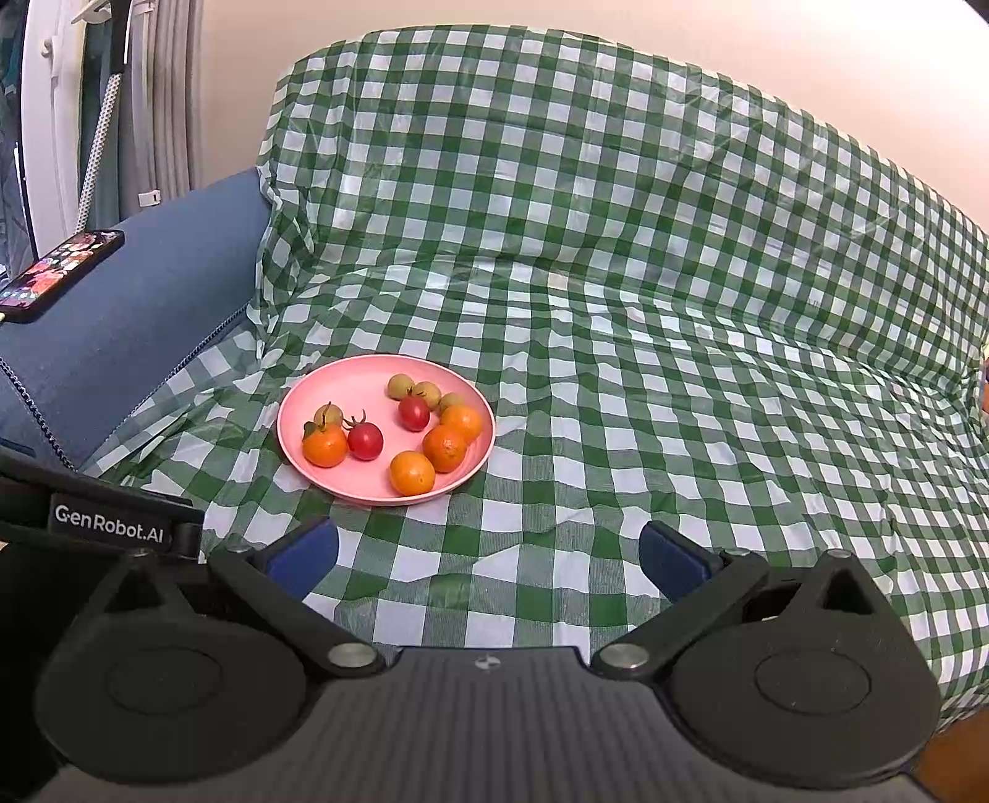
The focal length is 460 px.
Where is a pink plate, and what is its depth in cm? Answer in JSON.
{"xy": [352, 383], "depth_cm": 46.6}
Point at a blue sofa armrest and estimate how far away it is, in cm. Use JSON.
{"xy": [170, 266], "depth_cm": 37.7}
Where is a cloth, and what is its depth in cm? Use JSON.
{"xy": [716, 322], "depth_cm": 71.8}
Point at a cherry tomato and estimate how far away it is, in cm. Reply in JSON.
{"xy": [413, 411], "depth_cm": 42.5}
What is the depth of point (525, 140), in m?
0.629
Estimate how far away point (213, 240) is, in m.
0.439
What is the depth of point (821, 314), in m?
0.704
